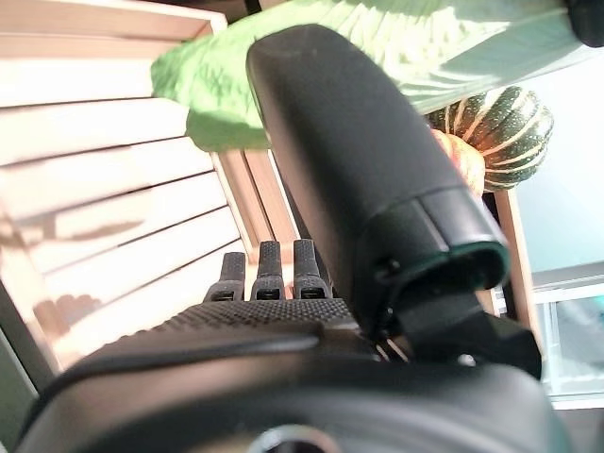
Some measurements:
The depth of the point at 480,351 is five centimetres.
